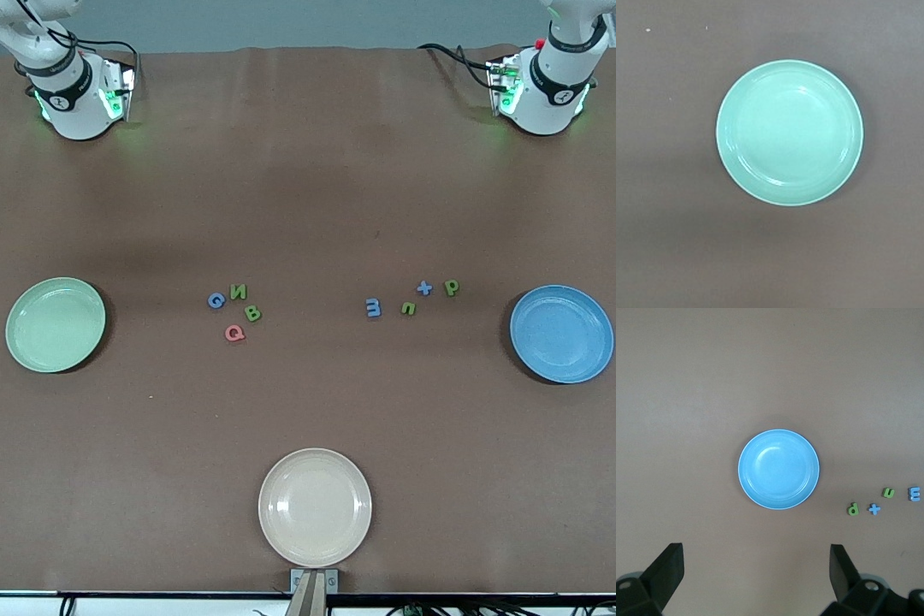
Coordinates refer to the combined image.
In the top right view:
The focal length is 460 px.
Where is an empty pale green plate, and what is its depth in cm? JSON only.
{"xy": [789, 134], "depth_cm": 64.0}
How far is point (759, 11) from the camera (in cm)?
61.8
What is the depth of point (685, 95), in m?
0.640
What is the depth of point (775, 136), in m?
0.641
